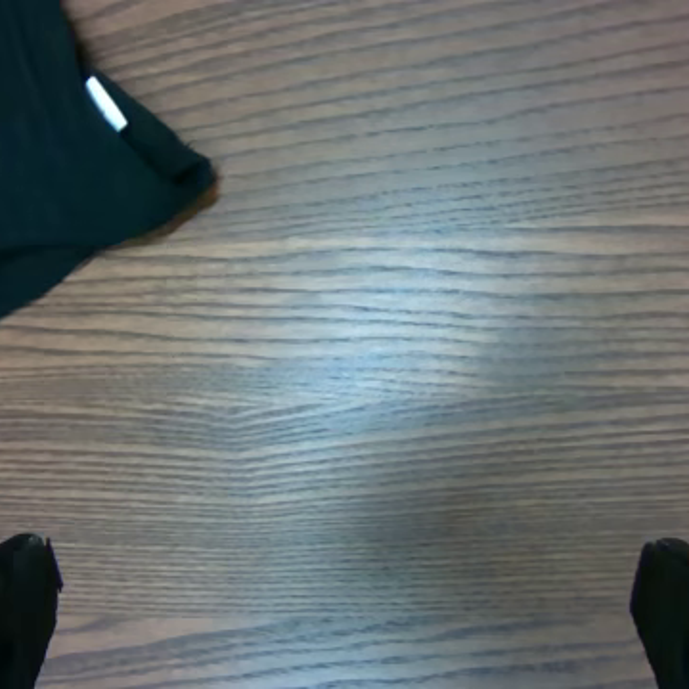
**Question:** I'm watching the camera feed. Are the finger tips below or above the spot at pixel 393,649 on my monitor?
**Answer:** above

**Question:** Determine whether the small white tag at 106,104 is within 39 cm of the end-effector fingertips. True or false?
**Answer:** true

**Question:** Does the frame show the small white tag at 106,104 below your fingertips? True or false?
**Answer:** false

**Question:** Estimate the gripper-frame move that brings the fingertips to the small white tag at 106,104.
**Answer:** left: 11.0 cm, then up: 5.3 cm, then forward: 22.8 cm

